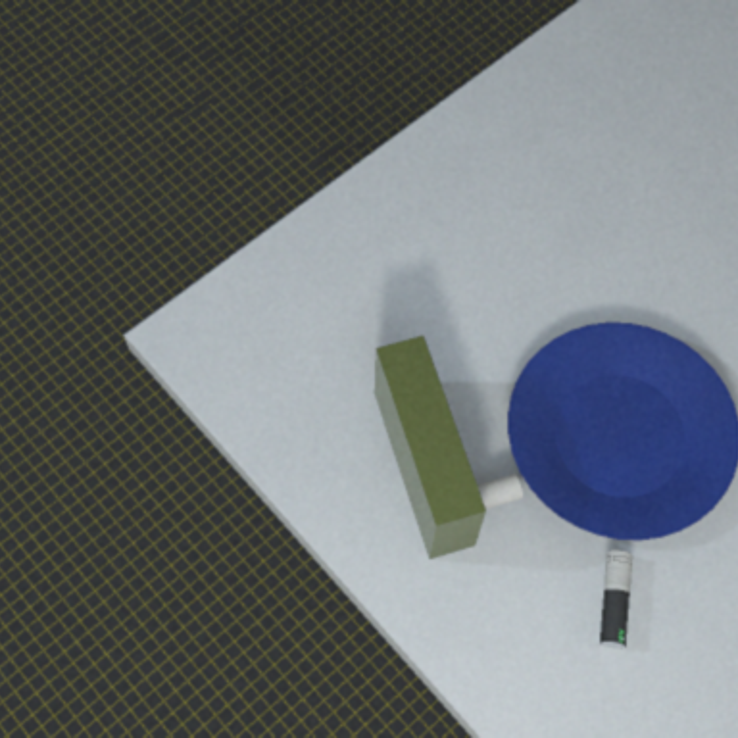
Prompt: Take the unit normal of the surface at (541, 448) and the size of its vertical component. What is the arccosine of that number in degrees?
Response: 25 degrees

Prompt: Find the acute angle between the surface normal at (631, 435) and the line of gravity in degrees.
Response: 0 degrees

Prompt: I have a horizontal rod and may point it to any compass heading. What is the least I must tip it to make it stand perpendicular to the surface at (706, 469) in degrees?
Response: 66 degrees

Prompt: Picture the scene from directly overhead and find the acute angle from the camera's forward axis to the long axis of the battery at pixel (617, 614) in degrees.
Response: 8 degrees

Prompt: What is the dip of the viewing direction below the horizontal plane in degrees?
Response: 66 degrees

